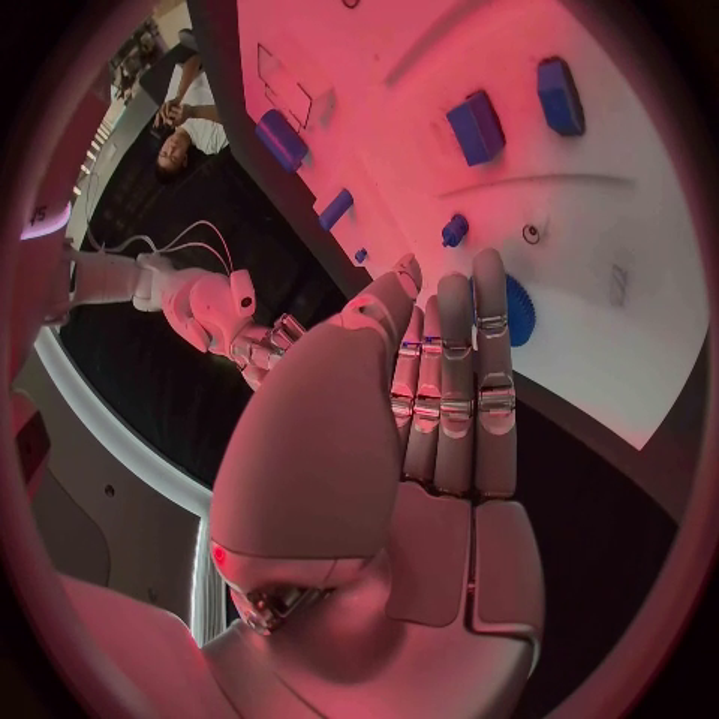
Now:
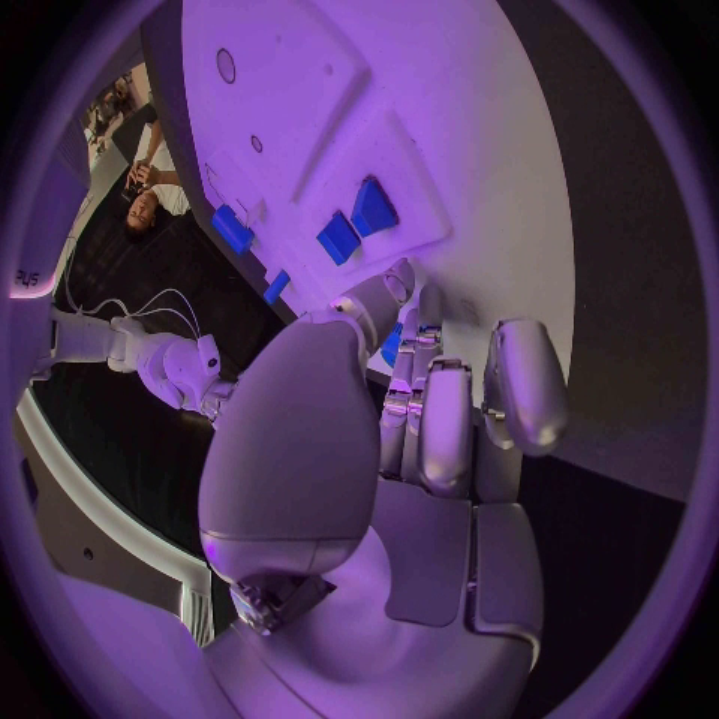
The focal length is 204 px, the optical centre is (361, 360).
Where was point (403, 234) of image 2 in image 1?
[581, 152]
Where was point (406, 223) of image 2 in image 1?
[591, 138]
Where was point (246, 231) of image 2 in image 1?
[299, 141]
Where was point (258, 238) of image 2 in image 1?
[312, 153]
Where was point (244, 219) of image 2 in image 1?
[304, 115]
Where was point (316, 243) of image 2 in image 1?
[411, 148]
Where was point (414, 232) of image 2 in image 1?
[598, 155]
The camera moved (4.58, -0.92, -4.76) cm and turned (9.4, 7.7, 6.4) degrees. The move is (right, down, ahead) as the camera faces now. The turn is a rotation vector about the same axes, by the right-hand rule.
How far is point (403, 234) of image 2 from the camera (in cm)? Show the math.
In image 1: (581, 152)
Lens distortion: too large to triangulate
Estimated depth ≈ 9.8 cm
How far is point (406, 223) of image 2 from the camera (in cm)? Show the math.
In image 1: (591, 138)
Lens distortion: too large to triangulate
Estimated depth ≈ 9.2 cm
